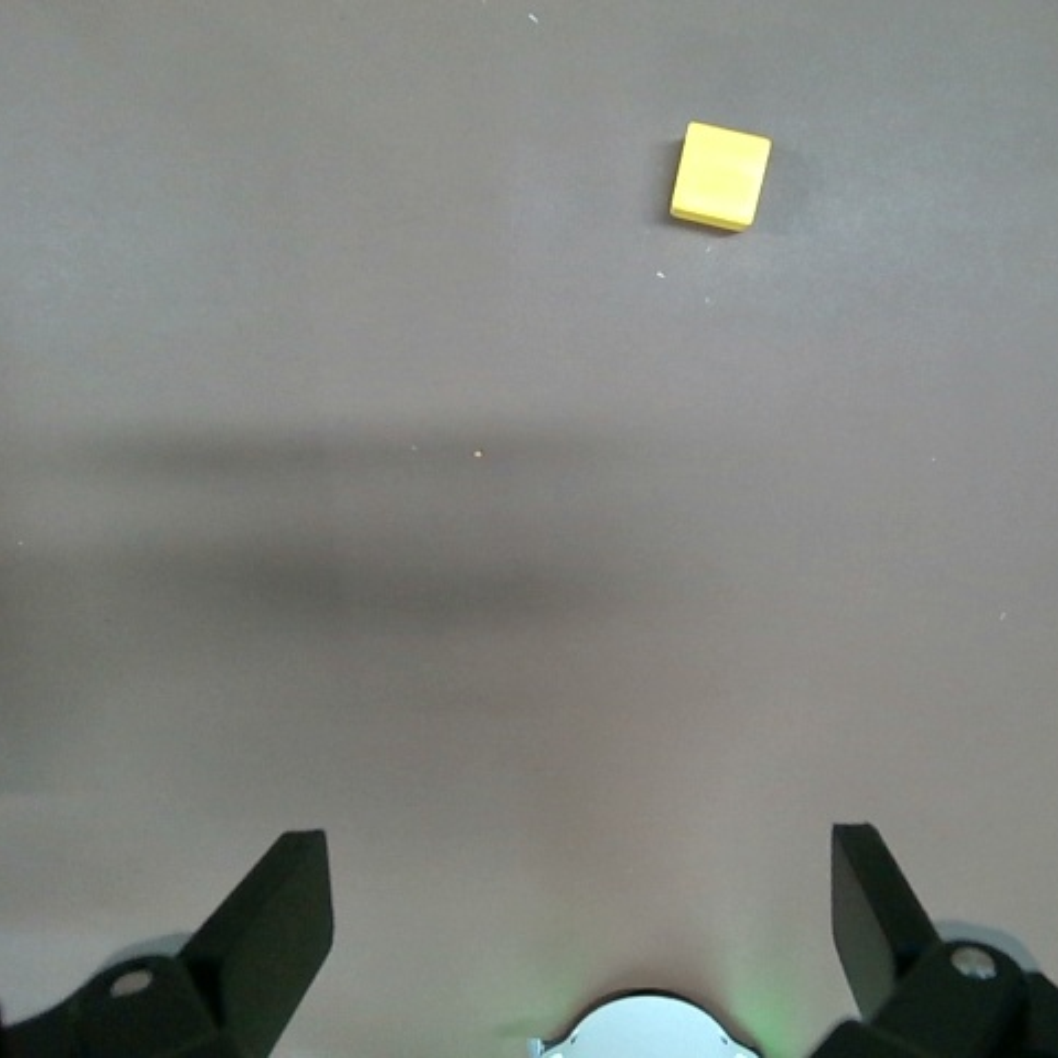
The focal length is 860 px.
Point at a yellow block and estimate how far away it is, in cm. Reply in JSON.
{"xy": [721, 175], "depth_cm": 50.8}
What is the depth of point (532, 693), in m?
0.633
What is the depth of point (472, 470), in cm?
59.0
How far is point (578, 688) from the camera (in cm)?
63.1
